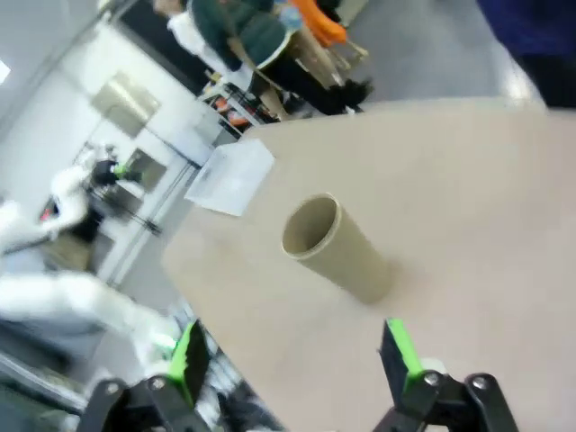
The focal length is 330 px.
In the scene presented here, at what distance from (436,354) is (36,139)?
4.241 metres

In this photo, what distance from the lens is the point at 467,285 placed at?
361mm

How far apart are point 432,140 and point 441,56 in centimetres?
206.9

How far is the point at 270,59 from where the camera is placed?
6.048 ft

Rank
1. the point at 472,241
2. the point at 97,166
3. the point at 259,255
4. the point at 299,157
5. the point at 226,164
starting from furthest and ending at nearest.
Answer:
the point at 226,164, the point at 97,166, the point at 299,157, the point at 259,255, the point at 472,241

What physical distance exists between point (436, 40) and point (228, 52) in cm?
166.7

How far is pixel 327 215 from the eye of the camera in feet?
1.361

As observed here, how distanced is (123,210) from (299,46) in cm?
288.8

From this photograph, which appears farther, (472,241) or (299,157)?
(299,157)

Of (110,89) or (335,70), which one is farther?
(110,89)

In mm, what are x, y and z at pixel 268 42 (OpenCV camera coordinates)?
(-148, -1122, 1783)

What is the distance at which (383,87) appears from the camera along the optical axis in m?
2.313

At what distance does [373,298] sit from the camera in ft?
1.429

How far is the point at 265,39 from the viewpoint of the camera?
177.0 cm

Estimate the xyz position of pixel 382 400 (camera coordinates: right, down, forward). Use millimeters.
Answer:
(110, 214, 350)

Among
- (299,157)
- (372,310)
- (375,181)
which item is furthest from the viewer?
(299,157)

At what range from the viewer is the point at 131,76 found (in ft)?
11.421

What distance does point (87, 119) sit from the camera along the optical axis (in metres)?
3.247

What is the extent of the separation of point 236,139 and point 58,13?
2750 mm

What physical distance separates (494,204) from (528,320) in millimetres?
168

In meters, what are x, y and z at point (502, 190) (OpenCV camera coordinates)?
(0.290, -0.049, 0.386)

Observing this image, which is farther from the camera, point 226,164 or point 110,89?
point 110,89

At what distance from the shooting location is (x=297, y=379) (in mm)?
449
